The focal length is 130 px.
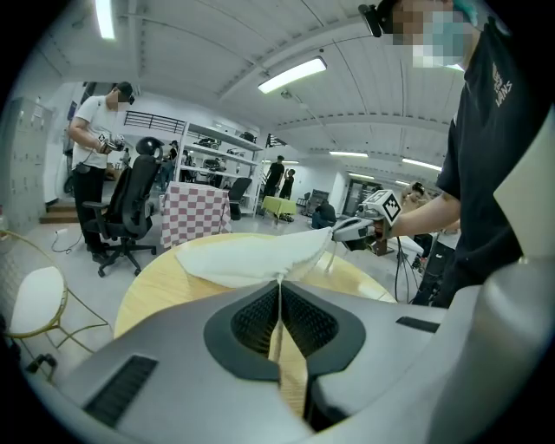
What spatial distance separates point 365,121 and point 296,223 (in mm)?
3248

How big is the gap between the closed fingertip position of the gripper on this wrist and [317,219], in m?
3.899

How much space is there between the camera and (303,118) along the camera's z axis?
9.596ft

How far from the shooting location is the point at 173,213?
1.050m

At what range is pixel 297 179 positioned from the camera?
238.29 inches

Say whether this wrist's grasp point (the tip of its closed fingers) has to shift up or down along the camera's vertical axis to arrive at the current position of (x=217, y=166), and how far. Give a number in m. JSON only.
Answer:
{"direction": "up", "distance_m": 1.111}

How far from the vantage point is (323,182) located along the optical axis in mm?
5490

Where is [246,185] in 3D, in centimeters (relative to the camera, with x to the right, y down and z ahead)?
(-43.5, -45.0, 175.5)

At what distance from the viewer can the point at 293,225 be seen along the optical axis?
146.88 inches

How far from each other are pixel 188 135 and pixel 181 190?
598.7 centimetres

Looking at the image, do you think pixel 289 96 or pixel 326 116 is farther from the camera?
pixel 326 116

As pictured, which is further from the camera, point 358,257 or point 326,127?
point 326,127

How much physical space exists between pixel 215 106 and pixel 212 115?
4.815m

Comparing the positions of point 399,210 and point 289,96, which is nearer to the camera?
point 399,210

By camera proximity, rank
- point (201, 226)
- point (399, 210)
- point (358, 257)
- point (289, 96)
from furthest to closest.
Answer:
point (289, 96) → point (201, 226) → point (358, 257) → point (399, 210)

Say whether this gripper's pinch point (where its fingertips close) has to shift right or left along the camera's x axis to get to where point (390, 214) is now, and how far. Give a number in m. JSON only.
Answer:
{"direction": "right", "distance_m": 0.256}

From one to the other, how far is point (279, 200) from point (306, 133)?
2.420m

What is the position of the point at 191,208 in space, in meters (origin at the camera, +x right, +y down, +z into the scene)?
(-0.866, -0.089, 1.162)

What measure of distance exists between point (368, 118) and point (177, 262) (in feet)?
11.278

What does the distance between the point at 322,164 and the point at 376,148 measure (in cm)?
252.1

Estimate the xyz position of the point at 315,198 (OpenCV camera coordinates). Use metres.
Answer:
(1.701, -0.886, 5.801)

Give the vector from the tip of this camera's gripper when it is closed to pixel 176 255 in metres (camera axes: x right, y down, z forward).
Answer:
(-0.249, 0.037, 0.148)

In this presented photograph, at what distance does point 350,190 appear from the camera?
5408mm

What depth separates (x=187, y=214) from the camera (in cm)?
115.6

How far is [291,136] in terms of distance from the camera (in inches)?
160.41

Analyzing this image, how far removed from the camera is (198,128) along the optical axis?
2.039 m

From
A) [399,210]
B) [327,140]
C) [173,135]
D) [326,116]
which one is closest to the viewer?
[399,210]
